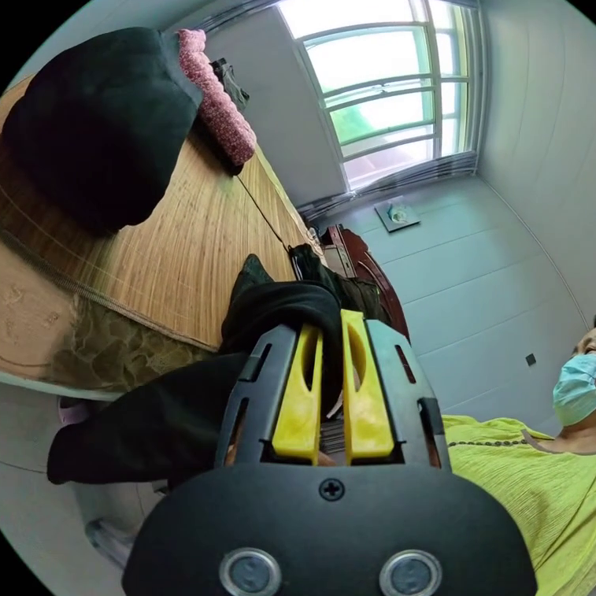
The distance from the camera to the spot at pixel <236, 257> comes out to 67 centimeters.
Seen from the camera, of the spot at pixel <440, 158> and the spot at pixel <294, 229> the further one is the spot at pixel <440, 158>.
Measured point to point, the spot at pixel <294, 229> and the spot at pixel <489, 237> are 238 centimeters apart.
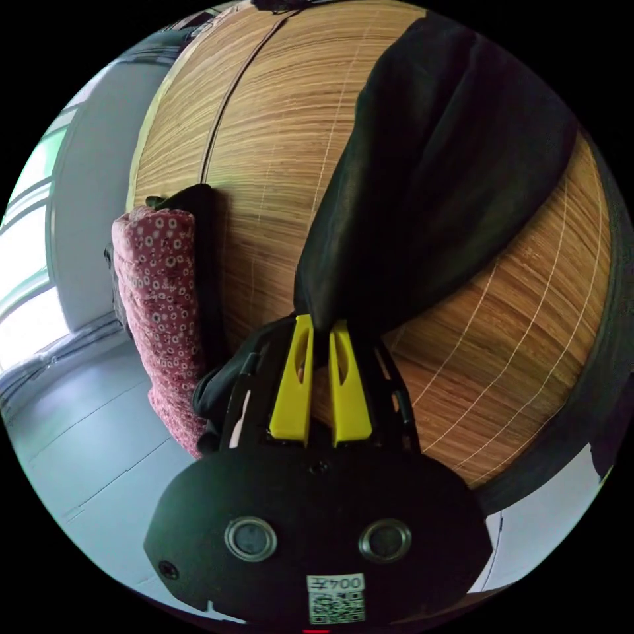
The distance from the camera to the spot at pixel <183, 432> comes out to 35 centimeters.
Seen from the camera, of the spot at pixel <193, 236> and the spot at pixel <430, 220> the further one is the spot at pixel <193, 236>.
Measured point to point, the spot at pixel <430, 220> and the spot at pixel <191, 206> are 28 centimeters apart.
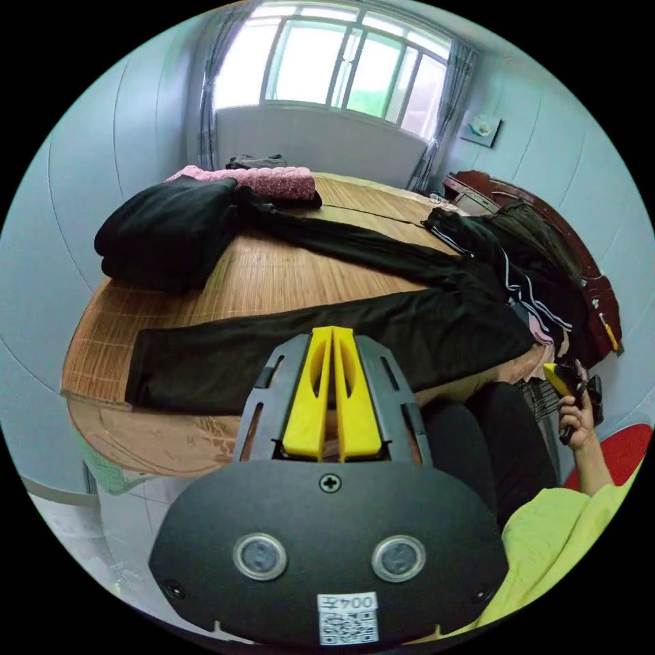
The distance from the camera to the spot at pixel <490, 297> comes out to 52 centimeters.
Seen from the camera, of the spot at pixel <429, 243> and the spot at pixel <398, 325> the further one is the spot at pixel <429, 243>.
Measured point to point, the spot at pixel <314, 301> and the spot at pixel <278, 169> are 67 centimeters apart.
